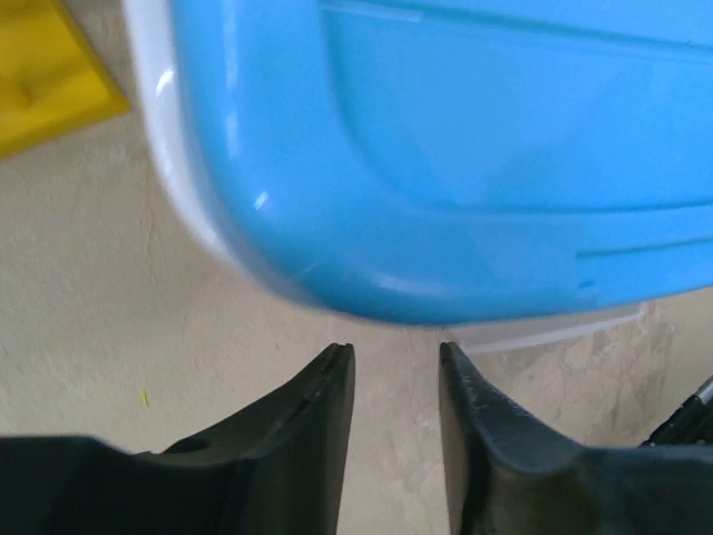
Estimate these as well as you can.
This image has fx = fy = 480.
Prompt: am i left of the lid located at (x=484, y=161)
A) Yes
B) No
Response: A

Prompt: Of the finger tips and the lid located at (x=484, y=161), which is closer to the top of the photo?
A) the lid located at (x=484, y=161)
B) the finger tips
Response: A

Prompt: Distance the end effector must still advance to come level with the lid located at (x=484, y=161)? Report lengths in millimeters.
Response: 12 millimeters

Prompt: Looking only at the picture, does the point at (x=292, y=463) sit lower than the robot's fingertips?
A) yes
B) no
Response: A

